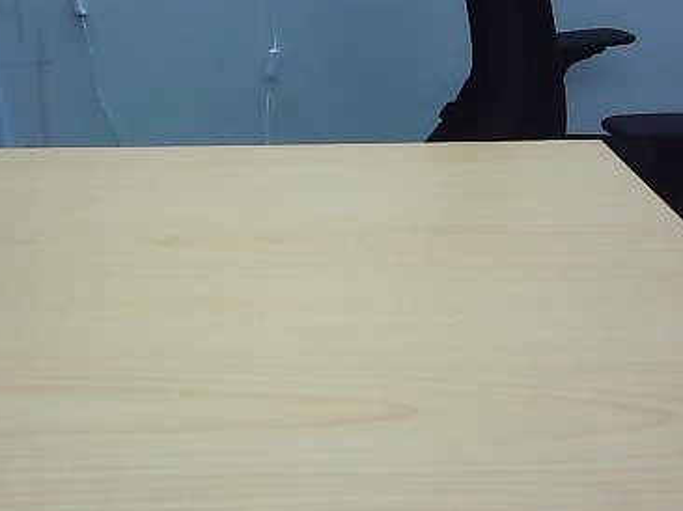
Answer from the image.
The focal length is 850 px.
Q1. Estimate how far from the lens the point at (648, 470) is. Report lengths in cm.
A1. 36.1

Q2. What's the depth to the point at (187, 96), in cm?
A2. 187.3

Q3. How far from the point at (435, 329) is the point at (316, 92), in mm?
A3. 1482

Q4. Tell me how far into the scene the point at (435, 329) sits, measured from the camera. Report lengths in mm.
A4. 458

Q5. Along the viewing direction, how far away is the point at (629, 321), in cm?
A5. 47.2

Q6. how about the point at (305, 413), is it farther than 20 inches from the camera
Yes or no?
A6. No

